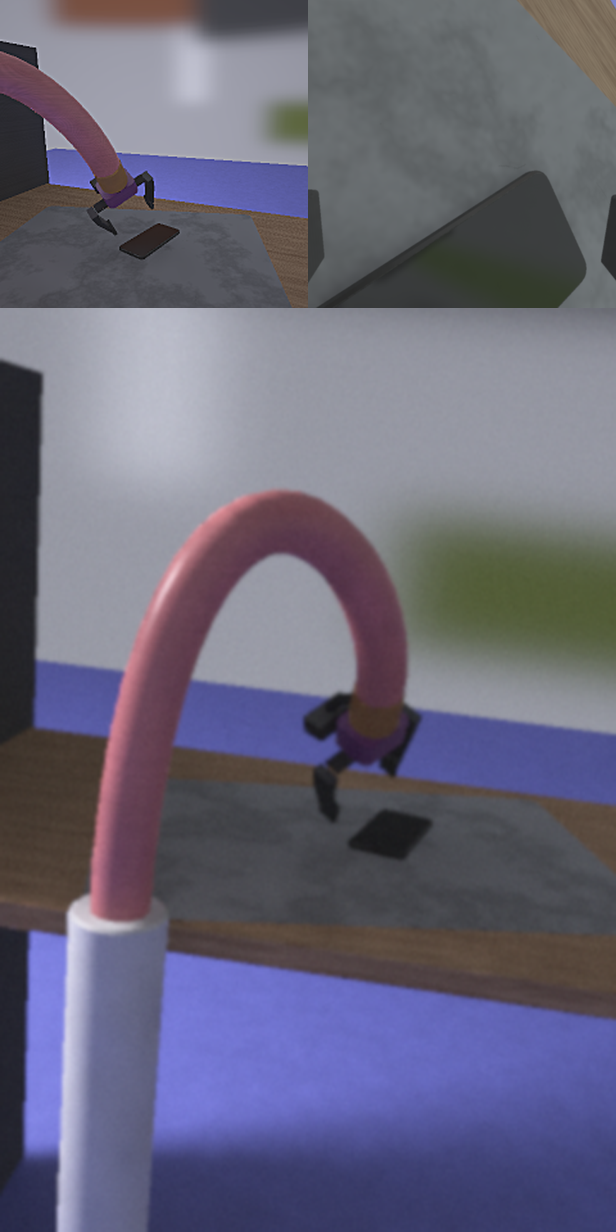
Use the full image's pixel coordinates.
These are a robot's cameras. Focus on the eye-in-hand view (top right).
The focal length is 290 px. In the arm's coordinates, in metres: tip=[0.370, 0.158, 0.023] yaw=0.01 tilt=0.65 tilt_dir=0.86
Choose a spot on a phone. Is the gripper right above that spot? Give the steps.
Phone: pixel (483, 258)
Spot straight below the gripper: (411, 220)
Gap right in the image: about 0.036 m
Gap up in the image: about -0.018 m
Image right, in the arm's axes = (cos(yaw), sin(yaw)) = (cos(0.01), sin(0.01)) = (1.000, 0.010)
Image up, in the arm's axes = (-sin(yaw), cos(yaw)) = (-0.010, 1.000)
Move = gap right * image right + gap up * image up = 0.036 * (1.000, 0.010) + (-0.018) * (-0.010, 1.000) = (0.036, -0.018) m
Goal = tip + move = (0.370, 0.158) + (0.036, -0.018) = (0.406, 0.140) m
Distance to move = sqrt(0.036^2 + (-0.018)^2) = 0.040 m
Lined up (within 0.02 m)? 0.040 >= 0.02, so no
